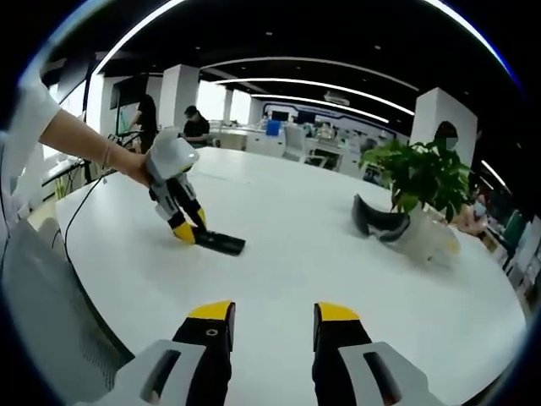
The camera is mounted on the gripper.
The point at <239, 176> and the point at <341, 289> differ in depth, and the closer of them is the point at <341, 289>.
Measured from the camera, the point at <181, 77> is 253.7 cm away.
The distance from the camera to the point at <336, 113> is 448.9 cm.
Seen from the camera, the point at <339, 199> lies at a depth of 61.8 cm.
Measured in 3D, the distance from the point at <336, 113> to the point at <248, 232> is 555.2 cm.
Along the camera's viewing axis, the point at <248, 232> is 36.8 cm out.
The picture puts the point at <309, 329> at a depth of 19.5 cm.
